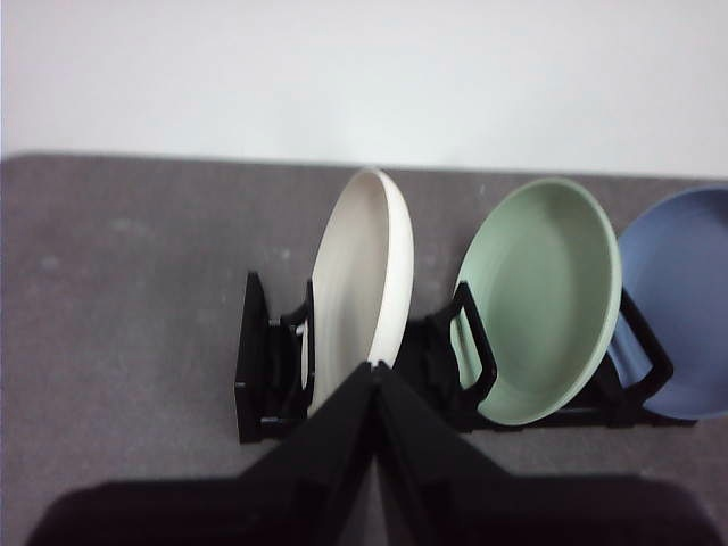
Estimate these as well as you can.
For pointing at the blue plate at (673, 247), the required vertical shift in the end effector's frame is down.
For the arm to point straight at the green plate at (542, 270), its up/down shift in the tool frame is 76 mm down.
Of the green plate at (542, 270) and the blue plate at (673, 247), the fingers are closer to the green plate.
